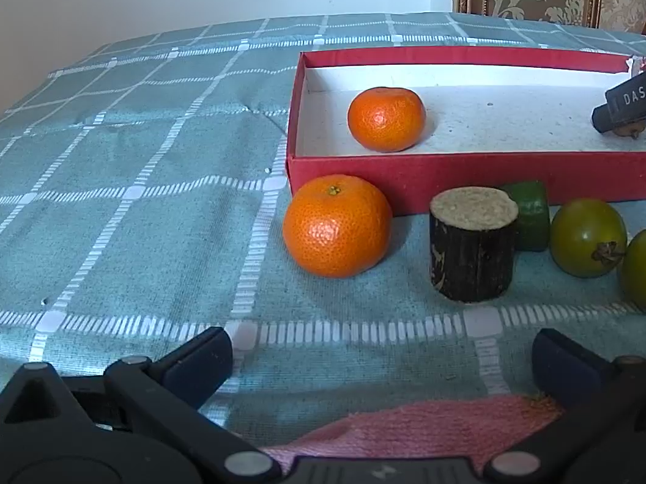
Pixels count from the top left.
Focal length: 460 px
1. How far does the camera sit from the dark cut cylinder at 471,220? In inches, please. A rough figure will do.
The camera sees the dark cut cylinder at 471,220 at a depth of 6 in.
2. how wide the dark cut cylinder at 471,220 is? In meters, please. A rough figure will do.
For the dark cut cylinder at 471,220, the width is 0.03 m.
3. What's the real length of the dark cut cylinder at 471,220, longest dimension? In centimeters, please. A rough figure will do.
A ruler laid along the dark cut cylinder at 471,220 would read about 5 cm.
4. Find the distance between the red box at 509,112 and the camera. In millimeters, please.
The red box at 509,112 sits 326 mm from the camera.
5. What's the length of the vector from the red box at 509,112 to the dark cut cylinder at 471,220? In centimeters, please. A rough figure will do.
The actual distance between the red box at 509,112 and the dark cut cylinder at 471,220 is close to 19 cm.
